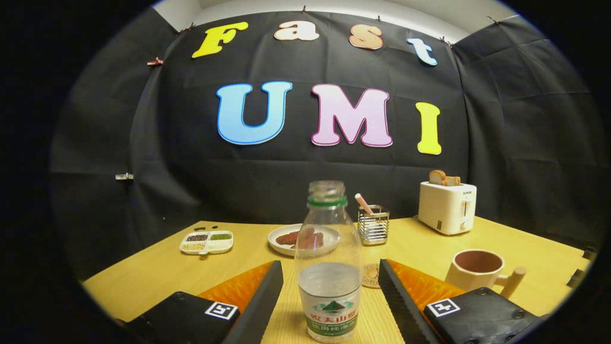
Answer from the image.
**i need the depth for the compartment dish seen at (207, 242)
(in centimeters) Round it. Format: JSON**
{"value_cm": 45}

**Please determine whether the toaster seen at (447, 206) is closer to the camera than the spot at pixel (271, 210). Format: JSON**
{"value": true}

**Where along the depth axis is the small round coaster seen at (371, 276), counting from the camera? (in centimeters) Round it. Format: JSON**
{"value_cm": 29}

**From the camera, how far is the cup seen at (477, 268)? (in centimeters) Round it. Format: JSON**
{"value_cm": 16}

**How far into the scene is the spot at pixel (270, 108), counting from the camera? (in centimeters) Round it. Format: JSON**
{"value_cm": 71}

